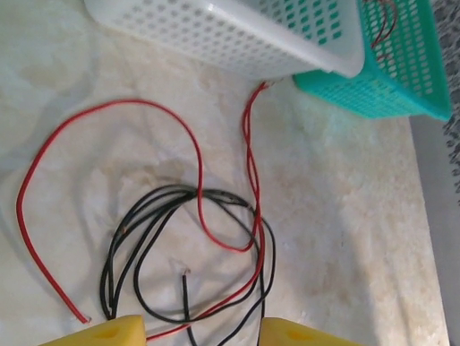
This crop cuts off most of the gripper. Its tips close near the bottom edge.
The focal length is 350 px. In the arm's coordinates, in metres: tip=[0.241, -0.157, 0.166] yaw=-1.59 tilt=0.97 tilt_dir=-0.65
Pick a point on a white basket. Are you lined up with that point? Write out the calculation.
White basket: at (224, 41)
Going straight down, the gripper lands at: (30, 315)
Error right in the image ≈ 0.097 m
Error up in the image ≈ 0.205 m
Image right, in the arm's axes = (cos(yaw), sin(yaw)) = (cos(-1.59), sin(-1.59)) = (-0.019, -1.000)
Image up, in the arm's axes = (-sin(yaw), cos(yaw)) = (1.000, -0.019)
Move = error right * image right + error up * image up = 0.097 * (-0.019, -1.000) + 0.205 * (1.000, -0.019) = (0.203, -0.101) m
Goal = tip + move = (0.241, -0.157) + (0.203, -0.101) = (0.444, -0.258) m
Length of the move = sqrt(0.203^2 + (-0.101)^2) = 0.227 m
Lined up (within 0.02 m)? 0.227 >= 0.02, so no
